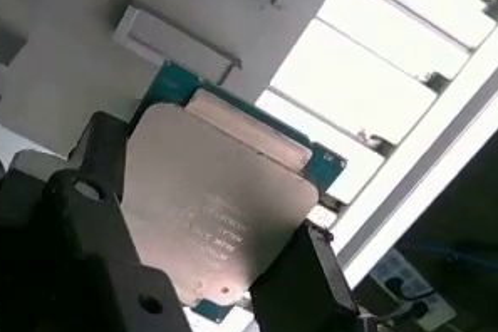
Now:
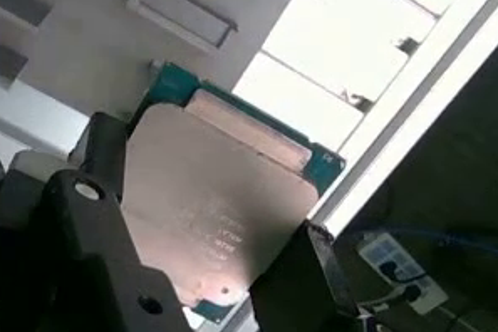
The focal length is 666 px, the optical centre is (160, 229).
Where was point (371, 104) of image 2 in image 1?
[393, 147]
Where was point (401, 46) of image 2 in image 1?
[428, 82]
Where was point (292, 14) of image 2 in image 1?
[304, 47]
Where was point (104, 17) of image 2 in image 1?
[88, 51]
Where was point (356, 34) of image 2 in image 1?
[377, 69]
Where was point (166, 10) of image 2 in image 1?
[159, 44]
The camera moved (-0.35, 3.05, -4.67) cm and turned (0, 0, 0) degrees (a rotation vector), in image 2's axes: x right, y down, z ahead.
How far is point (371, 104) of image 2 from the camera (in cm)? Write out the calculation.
Match in image 1: (393, 147)
Lens distortion: small
With the camera's turn undone = (393, 147) rotated by (0, 0, 0) degrees = (393, 147)
Parallax in y = 147 - 104 = 43 px
Pixels from centre = 147 - 229 = -82 px
Depth = (focal length * move down - pixels from centre * move ahead) / parallax = (666 * 3.05 - (-82) * (-4.67)) / 43 = (2031.3 - 382.94) / 43 = 1648.36 / 43 = 38.3 cm
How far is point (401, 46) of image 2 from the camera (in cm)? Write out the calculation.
Match in image 1: (428, 82)
Lens distortion: small
With the camera's turn undone = (428, 82) rotated by (0, 0, 0) degrees = (428, 82)
Parallax in y = 82 - 46 = 36 px
Pixels from centre = 82 - 229 = -147 px
Depth = (focal length * move down - pixels from centre * move ahead) / parallax = (666 * 3.05 - (-147) * (-4.67)) / 36 = (2031.3 - 686.49) / 36 = 1344.81 / 36 = 37.4 cm
